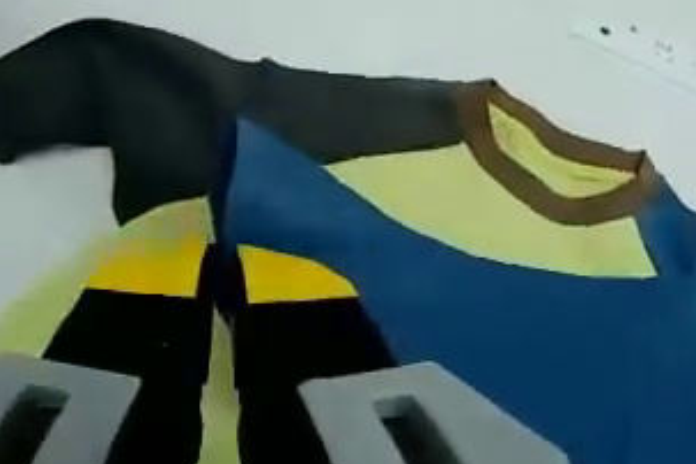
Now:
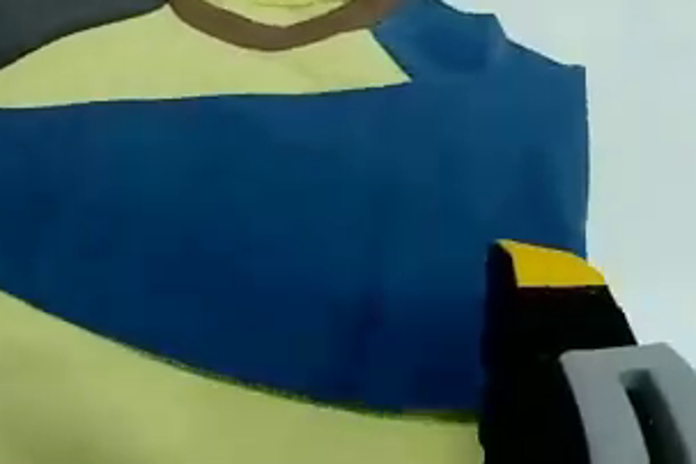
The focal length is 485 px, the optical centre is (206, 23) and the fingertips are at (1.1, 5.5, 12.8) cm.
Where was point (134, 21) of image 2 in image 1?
[436, 154]
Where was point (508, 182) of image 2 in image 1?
out of view
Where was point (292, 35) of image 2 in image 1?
[576, 210]
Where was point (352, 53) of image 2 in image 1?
[619, 240]
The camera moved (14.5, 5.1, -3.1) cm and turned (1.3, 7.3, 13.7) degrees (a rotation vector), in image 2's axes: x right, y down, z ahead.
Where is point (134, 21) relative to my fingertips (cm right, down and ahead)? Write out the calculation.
Same point in image 1: (436, 154)
Lens distortion: too large to triangulate
Depth by eye ~ 27.1 cm
Right of the camera = (x - centre x) * depth / focal length = (134 - 206) * 27.1 / 485 = -4.0 cm
Down from the camera = (y - centre y) * depth / focal length = (21 - 23) * 27.1 / 485 = -0.1 cm
From the fingertips = (right, down, depth) - fingertips = (-4.0, -0.1, 27.1) - (1.1, 5.5, 12.8) = (-5.1, -5.6, 14.3) cm
Between the fingers? no
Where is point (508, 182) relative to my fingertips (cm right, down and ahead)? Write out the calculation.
Same point in image 1: out of view, so can't triangulate
Depth by eye ~ 14.9 cm
Right of the camera ~ 11.3 cm
Down from the camera ~ 6.0 cm
From the fingertips = (right, down, depth) - fingertips = (11.3, 6.0, 14.9) - (1.1, 5.5, 12.8) = (10.2, 0.5, 2.1) cm
Between the fingers? no
